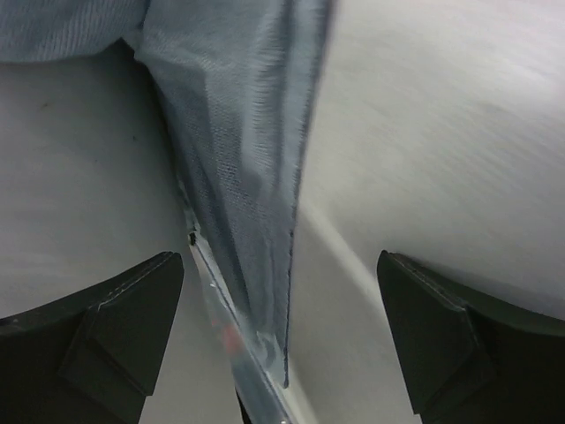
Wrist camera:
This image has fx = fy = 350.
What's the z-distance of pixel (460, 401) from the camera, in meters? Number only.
0.084
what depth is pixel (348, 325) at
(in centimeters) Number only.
20.3
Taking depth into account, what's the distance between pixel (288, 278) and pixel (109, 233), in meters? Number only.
0.141
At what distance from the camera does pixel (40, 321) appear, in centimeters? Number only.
7.3
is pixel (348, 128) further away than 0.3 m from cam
nope
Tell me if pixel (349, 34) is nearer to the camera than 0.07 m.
nope
